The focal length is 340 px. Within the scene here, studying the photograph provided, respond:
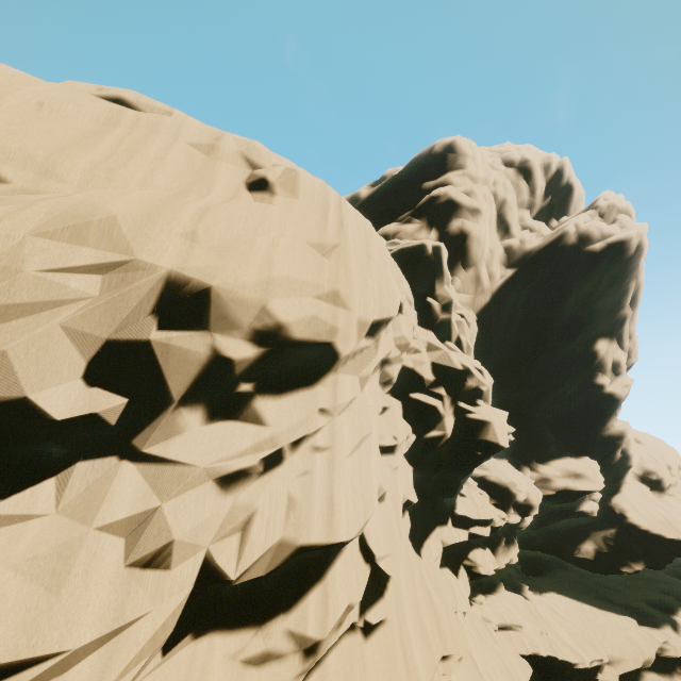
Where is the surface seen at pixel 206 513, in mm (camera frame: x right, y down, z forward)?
(-2048, 2652, 5223)

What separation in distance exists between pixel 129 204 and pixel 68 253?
4.74ft

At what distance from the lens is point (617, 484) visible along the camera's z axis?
107 feet

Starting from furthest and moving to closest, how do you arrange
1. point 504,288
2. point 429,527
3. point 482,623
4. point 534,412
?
point 534,412
point 504,288
point 482,623
point 429,527

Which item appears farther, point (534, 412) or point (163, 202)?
point (534, 412)

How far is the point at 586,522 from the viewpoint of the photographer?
32.2 metres

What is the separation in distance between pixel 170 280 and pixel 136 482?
305 centimetres

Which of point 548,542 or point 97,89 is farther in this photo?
point 548,542

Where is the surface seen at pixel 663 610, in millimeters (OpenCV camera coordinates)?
(25949, 21674, 27359)

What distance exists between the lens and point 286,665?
235 inches

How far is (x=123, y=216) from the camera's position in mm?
5340

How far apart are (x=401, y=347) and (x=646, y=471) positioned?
37.6 m

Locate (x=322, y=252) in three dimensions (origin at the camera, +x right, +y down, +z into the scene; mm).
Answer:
(-412, -2058, 7984)

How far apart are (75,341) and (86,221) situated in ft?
5.97

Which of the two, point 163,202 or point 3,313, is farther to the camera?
point 163,202

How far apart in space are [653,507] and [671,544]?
316 cm

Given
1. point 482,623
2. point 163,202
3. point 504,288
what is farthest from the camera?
point 504,288

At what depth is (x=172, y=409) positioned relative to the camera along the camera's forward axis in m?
5.32

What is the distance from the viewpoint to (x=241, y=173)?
9.11 m

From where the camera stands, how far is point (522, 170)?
28.7m

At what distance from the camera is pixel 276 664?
5918mm

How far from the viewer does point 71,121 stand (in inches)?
293

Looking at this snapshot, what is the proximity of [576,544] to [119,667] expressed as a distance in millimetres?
38537
